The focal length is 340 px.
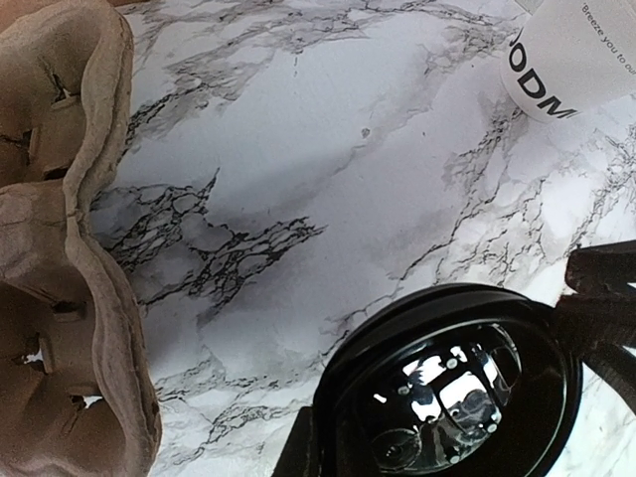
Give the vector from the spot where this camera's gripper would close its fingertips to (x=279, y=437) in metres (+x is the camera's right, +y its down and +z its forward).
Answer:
(-0.023, 0.042, 0.054)

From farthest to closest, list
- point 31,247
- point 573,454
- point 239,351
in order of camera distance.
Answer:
point 573,454 → point 239,351 → point 31,247

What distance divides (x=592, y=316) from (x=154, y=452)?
5.46 inches

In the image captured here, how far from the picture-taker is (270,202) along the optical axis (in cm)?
15.6

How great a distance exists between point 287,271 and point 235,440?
9.0 cm

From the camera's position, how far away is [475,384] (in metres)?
0.092

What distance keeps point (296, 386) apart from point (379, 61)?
0.180 metres

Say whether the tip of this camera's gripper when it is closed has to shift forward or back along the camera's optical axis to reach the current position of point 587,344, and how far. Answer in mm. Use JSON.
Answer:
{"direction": "back", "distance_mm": 27}

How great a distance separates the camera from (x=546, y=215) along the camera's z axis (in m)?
0.181

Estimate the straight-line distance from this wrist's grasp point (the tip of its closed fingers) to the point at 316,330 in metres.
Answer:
0.063

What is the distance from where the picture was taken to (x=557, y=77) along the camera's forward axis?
14.2 cm

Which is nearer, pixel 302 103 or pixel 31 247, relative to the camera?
pixel 31 247

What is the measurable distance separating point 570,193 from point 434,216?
0.117 metres

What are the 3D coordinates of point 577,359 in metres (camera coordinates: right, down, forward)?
(0.073, 0.033, 0.073)

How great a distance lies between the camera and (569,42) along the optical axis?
11.9 cm

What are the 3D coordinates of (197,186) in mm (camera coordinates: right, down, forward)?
(-61, -28, 151)

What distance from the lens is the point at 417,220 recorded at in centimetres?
16.7

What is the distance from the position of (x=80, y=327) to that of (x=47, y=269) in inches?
1.70

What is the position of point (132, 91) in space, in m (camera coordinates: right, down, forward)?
(-0.105, -0.084, 0.150)

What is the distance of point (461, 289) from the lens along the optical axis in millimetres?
89

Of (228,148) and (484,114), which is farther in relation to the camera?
(484,114)

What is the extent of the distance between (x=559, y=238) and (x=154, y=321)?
0.241 m

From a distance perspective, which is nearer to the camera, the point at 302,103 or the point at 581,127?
the point at 302,103

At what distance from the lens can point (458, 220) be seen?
170 mm

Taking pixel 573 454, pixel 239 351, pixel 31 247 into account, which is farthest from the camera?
pixel 573 454

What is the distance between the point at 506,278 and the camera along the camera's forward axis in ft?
0.566

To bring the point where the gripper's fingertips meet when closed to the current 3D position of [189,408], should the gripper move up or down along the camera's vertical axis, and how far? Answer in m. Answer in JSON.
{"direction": "down", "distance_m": 0.027}
